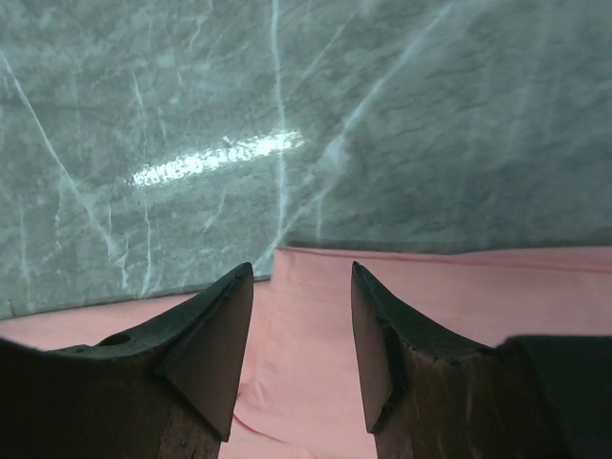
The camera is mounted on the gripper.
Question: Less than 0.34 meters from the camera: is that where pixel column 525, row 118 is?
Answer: Yes

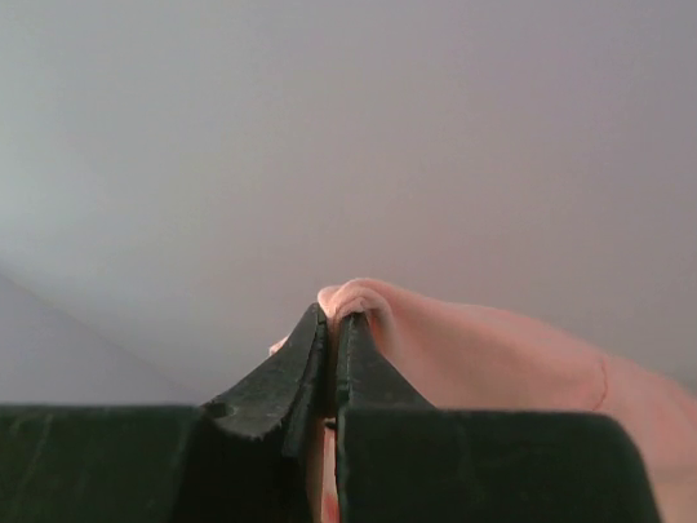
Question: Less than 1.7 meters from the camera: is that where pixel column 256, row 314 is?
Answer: Yes

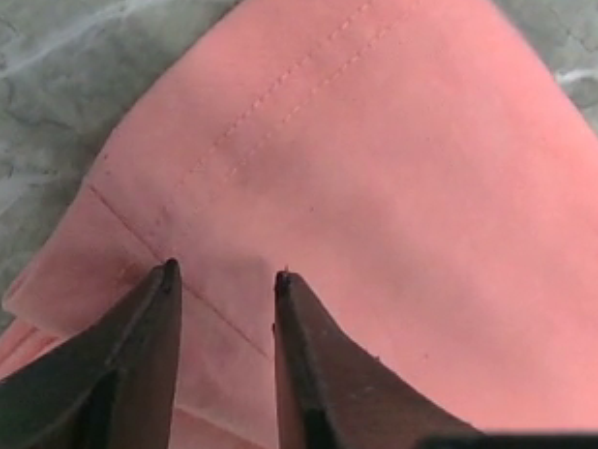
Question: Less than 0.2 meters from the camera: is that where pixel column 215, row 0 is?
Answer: Yes

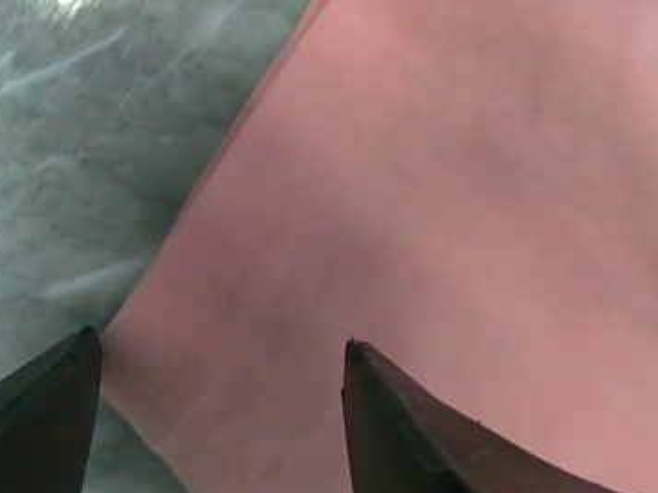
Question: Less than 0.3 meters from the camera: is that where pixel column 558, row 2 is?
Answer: Yes

